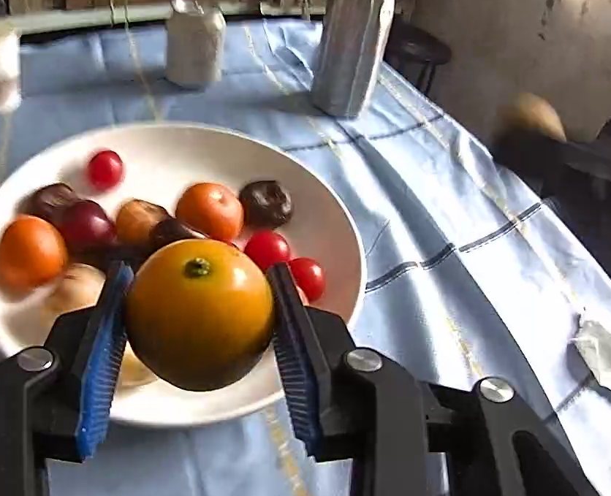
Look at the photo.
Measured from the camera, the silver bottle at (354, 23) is 41.5 cm away.
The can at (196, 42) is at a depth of 42.4 cm.
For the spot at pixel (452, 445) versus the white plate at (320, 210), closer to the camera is the spot at pixel (452, 445).
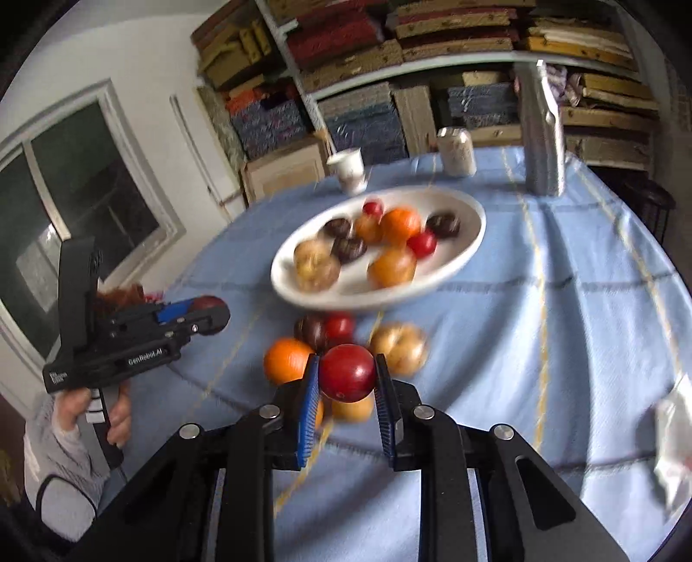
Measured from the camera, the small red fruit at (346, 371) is 10.4 cm away.
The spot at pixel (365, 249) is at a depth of 31.2 cm.
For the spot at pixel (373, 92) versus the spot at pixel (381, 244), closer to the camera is the spot at pixel (381, 244).
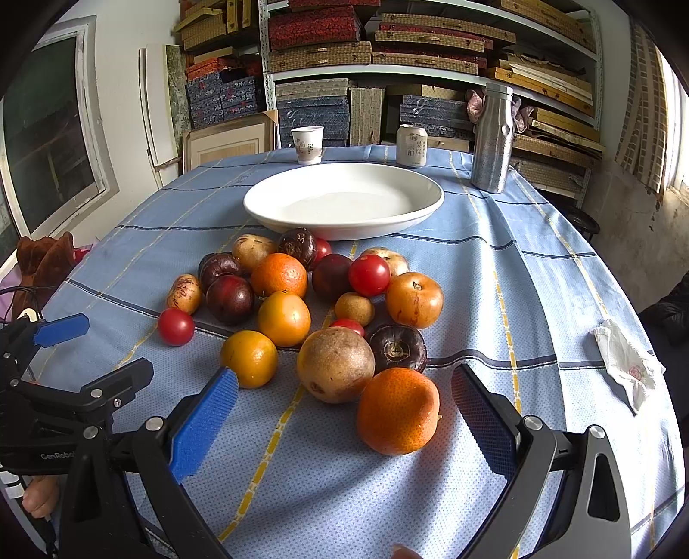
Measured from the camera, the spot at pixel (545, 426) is 5.8 cm away.
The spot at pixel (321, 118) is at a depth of 119.2 cm.
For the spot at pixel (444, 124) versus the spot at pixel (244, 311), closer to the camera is the spot at pixel (244, 311).
